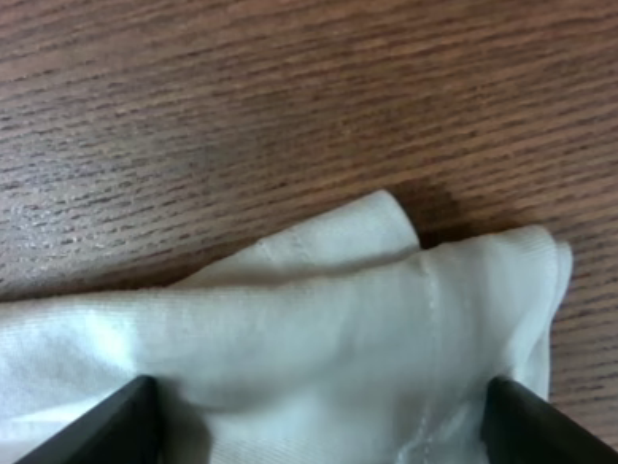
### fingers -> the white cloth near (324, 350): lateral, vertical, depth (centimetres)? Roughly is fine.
The fingertips will meet the white cloth after a gripper-frame move of 0 cm to the left, 1 cm up and 0 cm forward.

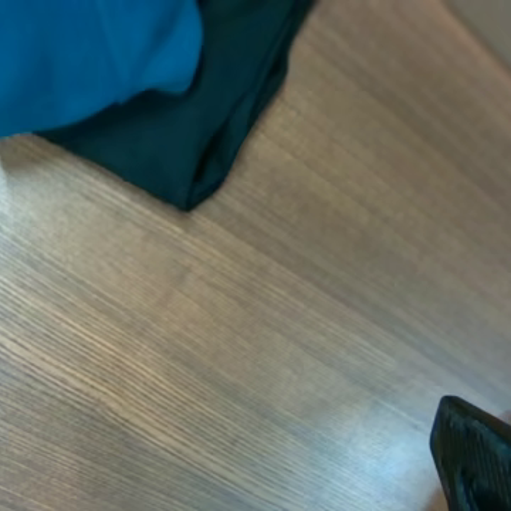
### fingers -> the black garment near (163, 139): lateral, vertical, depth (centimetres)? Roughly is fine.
The fingertips will meet the black garment near (163, 139) after a gripper-frame move of 3 cm to the left, 2 cm up and 17 cm forward.

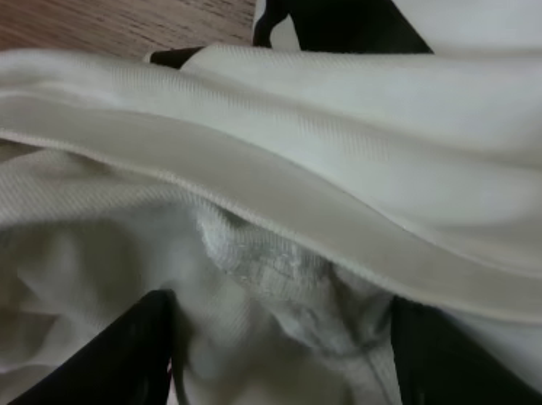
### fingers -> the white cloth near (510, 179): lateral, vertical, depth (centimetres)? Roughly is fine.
The fingertips will meet the white cloth near (510, 179) after a gripper-frame move of 4 cm to the right, 3 cm up and 0 cm back.

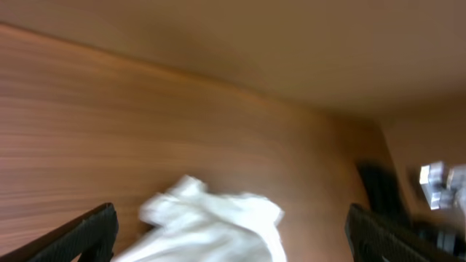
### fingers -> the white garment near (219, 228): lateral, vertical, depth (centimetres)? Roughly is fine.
The fingertips will meet the white garment after a gripper-frame move of 2 cm to the left, 23 cm down and 19 cm forward.

